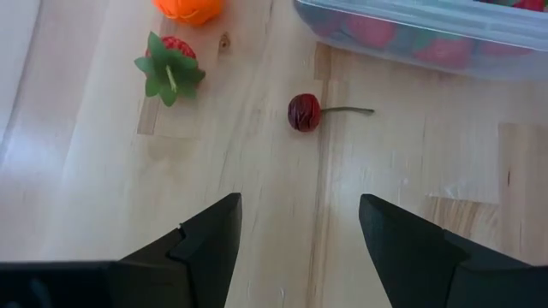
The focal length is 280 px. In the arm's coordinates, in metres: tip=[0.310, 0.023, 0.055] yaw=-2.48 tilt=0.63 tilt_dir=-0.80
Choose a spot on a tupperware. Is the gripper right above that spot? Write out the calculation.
Tupperware: pixel (428, 35)
Where the gripper would land: (301, 214)
Gap right in the image ~ 0.060 m
Gap up in the image ~ 0.076 m
Image right, in the arm's axes = (cos(yaw), sin(yaw)) = (cos(-2.48), sin(-2.48)) = (-0.789, -0.614)
Image up, in the arm's axes = (-sin(yaw), cos(yaw)) = (0.614, -0.789)
Move = gap right * image right + gap up * image up = 0.060 * (-0.789, -0.614) + 0.076 * (0.614, -0.789) = (-0.001, -0.097) m
Goal = tip + move = (0.310, 0.023) + (-0.001, -0.097) = (0.309, -0.074) m
Distance to move = sqrt((-0.001)**2 + (-0.097)**2) = 0.097 m
Lined up (within 0.02 m)? 0.097 >= 0.02, so no
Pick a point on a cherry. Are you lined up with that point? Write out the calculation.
Cherry: pixel (304, 112)
Where the gripper would land: (301, 214)
Gap right in the image ~ 0.003 m
Gap up in the image ~ 0.055 m
Image right, in the arm's axes = (cos(yaw), sin(yaw)) = (cos(-2.48), sin(-2.48)) = (-0.789, -0.614)
Image up, in the arm's axes = (-sin(yaw), cos(yaw)) = (0.614, -0.789)
Move = gap right * image right + gap up * image up = 0.003 * (-0.789, -0.614) + 0.055 * (0.614, -0.789) = (0.031, -0.045) m
Goal = tip + move = (0.310, 0.023) + (0.031, -0.045) = (0.341, -0.022) m
Distance to move = sqrt(0.031**2 + (-0.045)**2) = 0.055 m
Lined up (within 0.02 m)? 0.055 >= 0.02, so no
